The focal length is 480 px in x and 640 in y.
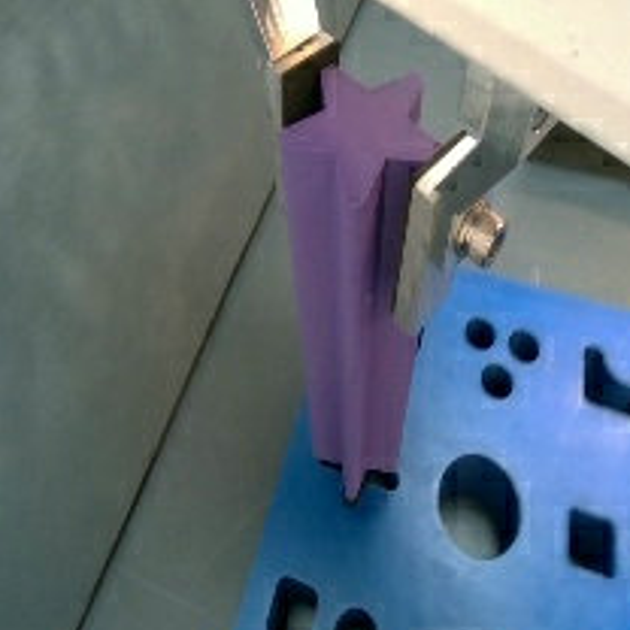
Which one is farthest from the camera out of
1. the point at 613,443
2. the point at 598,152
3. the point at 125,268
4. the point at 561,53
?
the point at 598,152

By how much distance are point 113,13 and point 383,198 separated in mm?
318

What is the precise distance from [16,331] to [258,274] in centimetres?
17.5

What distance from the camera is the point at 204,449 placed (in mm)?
330

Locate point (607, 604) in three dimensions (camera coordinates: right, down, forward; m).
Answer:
(0.141, 0.104, 0.219)

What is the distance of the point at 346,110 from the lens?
132 millimetres

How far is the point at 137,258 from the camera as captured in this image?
0.340 m

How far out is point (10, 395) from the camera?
0.277 m

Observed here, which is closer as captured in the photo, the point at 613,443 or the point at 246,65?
the point at 613,443

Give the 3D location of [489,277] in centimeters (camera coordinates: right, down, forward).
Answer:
(11.5, -1.9, 31.0)

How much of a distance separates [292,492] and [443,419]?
0.300ft

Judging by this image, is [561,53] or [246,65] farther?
[246,65]

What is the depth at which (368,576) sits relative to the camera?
236 mm

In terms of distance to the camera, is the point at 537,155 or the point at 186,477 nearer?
the point at 186,477

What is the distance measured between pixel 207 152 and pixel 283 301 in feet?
0.360

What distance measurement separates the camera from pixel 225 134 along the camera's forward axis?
0.404 m

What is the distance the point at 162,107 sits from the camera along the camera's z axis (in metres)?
0.370

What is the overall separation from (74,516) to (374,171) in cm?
26.4

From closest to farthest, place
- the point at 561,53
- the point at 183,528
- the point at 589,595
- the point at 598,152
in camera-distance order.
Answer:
1. the point at 561,53
2. the point at 589,595
3. the point at 183,528
4. the point at 598,152

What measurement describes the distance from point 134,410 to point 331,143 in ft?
0.818

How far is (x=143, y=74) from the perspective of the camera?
364mm

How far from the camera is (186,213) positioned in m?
0.371

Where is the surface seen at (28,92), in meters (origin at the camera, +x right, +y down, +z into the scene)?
(-0.184, -0.107, 0.311)
